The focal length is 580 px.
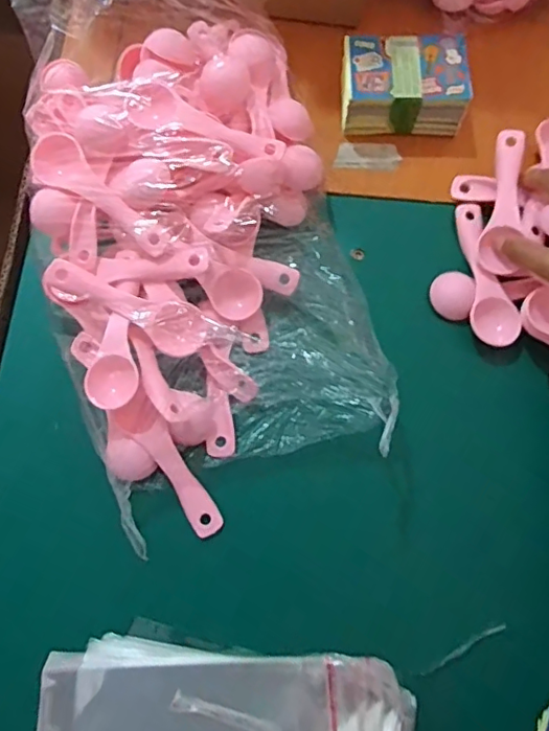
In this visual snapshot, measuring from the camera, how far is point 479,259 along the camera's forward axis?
43.3 cm

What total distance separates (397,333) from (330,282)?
6.1 centimetres

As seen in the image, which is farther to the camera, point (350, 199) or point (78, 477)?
point (350, 199)

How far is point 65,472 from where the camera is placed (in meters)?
0.41

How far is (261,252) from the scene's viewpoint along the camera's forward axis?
0.43 m

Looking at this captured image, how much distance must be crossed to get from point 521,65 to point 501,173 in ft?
0.41

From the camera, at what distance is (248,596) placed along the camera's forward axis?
0.38 metres

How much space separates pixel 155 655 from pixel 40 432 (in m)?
0.17

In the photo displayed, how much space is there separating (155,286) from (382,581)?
248 millimetres

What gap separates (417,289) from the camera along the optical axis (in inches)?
17.14

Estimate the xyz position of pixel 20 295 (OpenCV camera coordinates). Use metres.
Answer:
(-0.191, -0.053, 0.428)

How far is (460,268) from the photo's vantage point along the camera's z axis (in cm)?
43.9

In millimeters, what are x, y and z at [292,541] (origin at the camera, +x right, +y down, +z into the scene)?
(11, 115, 389)

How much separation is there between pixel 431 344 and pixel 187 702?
27.7 centimetres

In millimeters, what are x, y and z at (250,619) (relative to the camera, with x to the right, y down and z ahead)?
(-15, 160, 375)

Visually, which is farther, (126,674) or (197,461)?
(197,461)

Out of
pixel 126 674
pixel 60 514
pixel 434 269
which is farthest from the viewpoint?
pixel 434 269

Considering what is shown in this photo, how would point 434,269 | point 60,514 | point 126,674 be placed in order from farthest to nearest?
1. point 434,269
2. point 60,514
3. point 126,674

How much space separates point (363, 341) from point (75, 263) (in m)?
0.21

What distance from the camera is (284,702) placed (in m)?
0.35

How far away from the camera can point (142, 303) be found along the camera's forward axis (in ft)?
1.26

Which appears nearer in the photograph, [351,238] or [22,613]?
[22,613]

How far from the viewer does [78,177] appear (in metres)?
0.39
